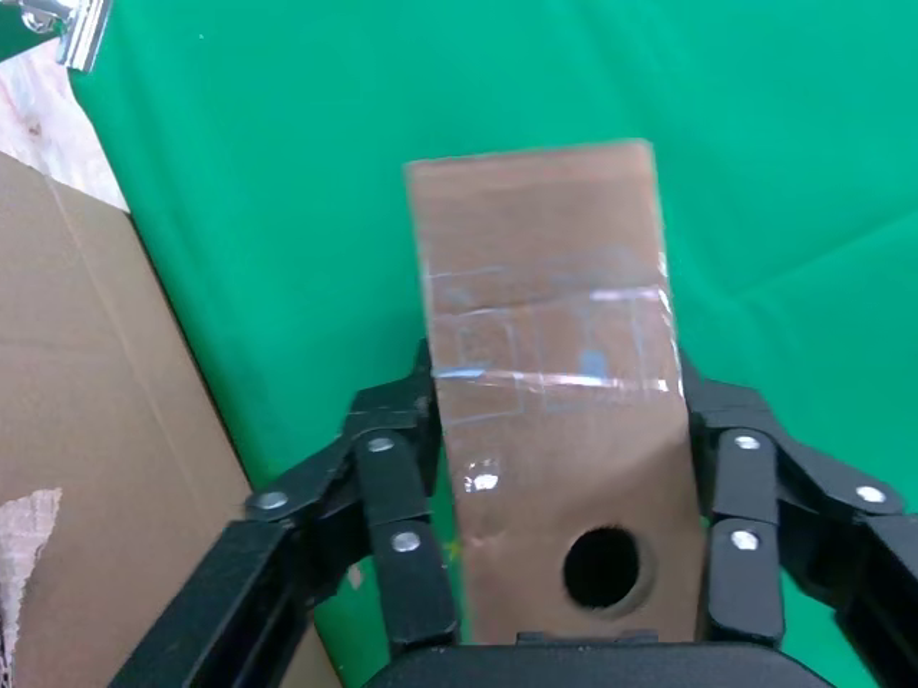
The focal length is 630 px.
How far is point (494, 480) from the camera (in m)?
0.131
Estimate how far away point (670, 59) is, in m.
0.368
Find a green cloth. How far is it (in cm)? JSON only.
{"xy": [882, 135], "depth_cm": 38.5}
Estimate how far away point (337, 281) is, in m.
0.352
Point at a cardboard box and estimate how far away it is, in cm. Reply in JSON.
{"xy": [545, 278], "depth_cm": 13.3}
